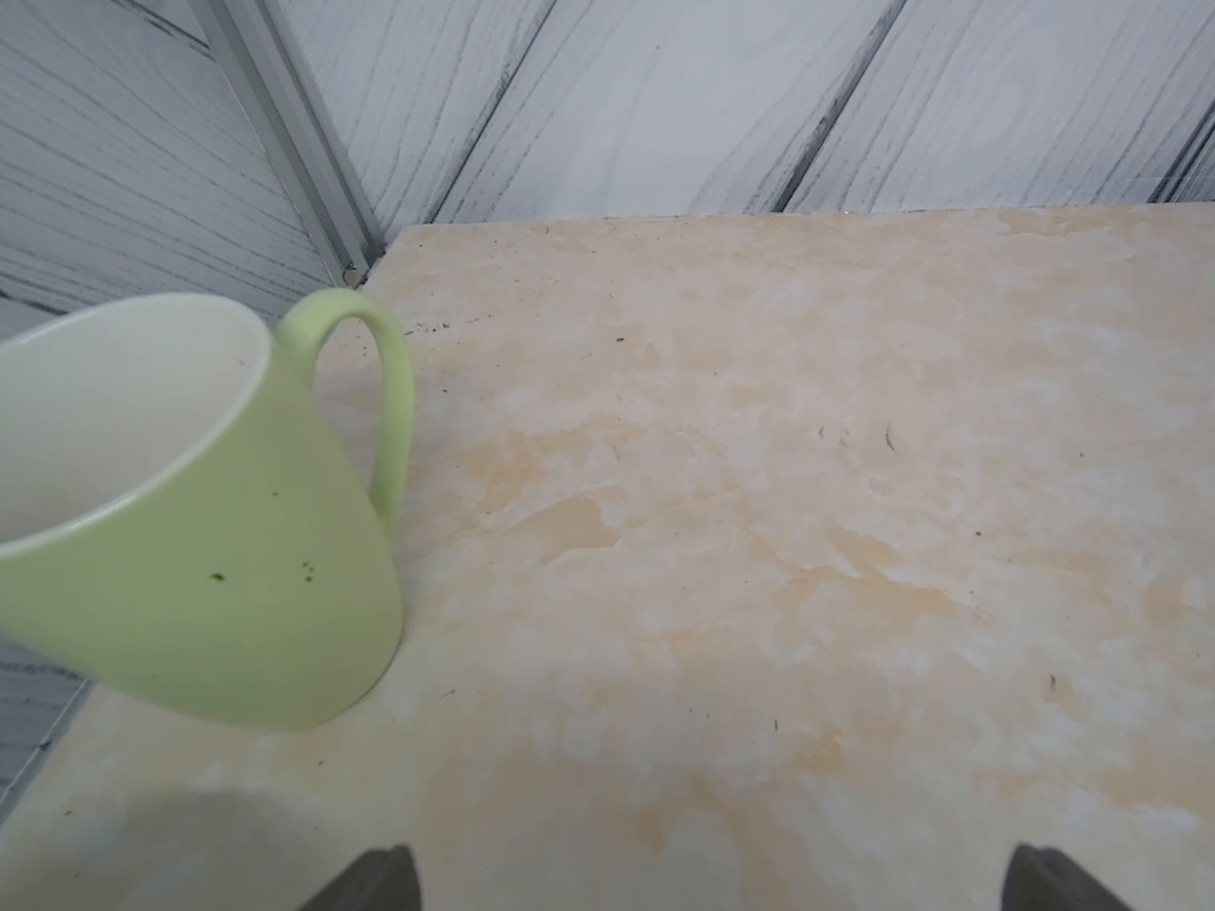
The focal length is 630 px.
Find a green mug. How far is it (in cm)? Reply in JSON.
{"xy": [158, 537], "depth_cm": 11.9}
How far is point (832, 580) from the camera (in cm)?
20.9
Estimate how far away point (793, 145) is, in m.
0.367
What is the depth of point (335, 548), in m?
0.155
